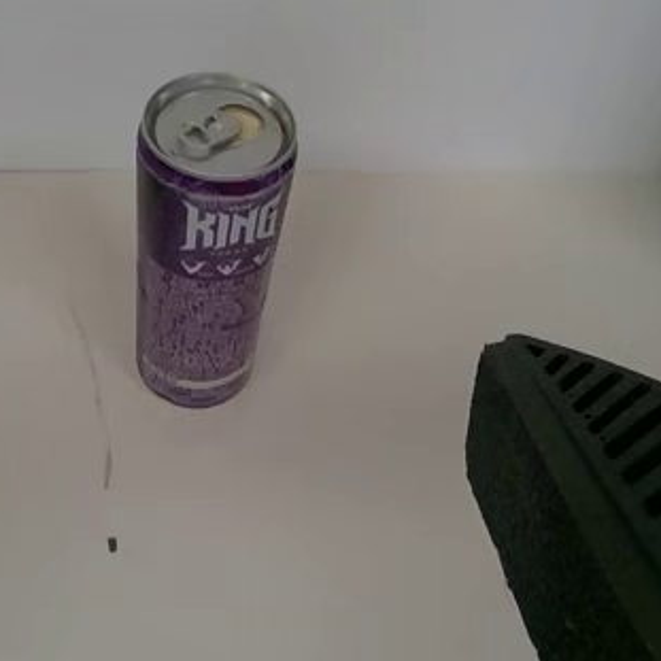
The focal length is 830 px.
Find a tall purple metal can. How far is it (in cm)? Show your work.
Position in the image: (217, 134)
Opposite edges: (140, 240), (278, 242)
Apparent size = √((278 - 140)² + (242 - 240)²) = 138 px
True size ≈ 5.2 cm
Distance from the camera = focal length · true size / apparent size = 830 · 5.2 / 138 = 31.3 cm
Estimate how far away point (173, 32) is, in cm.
41.2
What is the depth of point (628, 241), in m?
0.482
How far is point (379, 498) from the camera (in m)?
0.373
